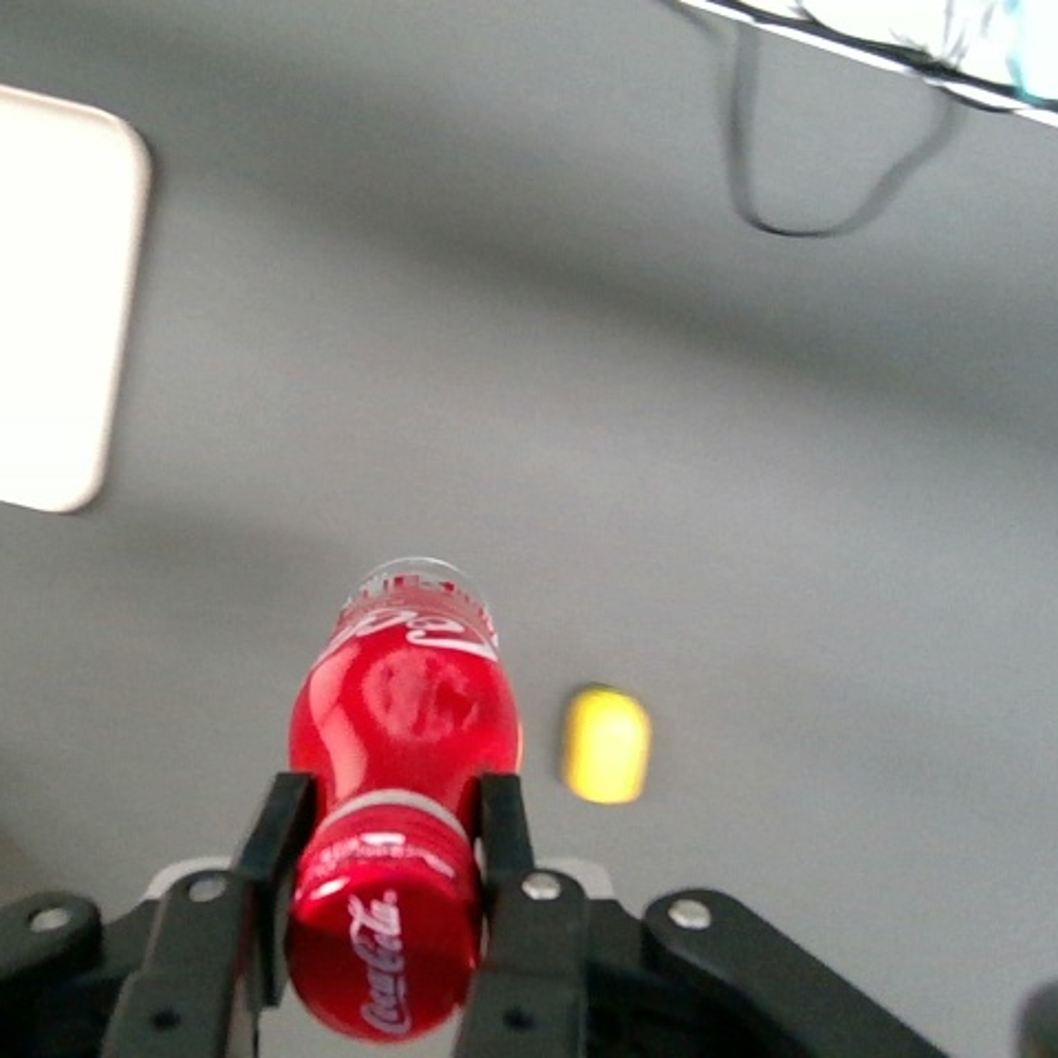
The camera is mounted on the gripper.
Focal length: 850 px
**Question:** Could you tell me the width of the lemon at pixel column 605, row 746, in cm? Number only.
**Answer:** 6.1

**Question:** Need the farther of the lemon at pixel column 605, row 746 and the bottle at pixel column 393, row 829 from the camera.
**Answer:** lemon

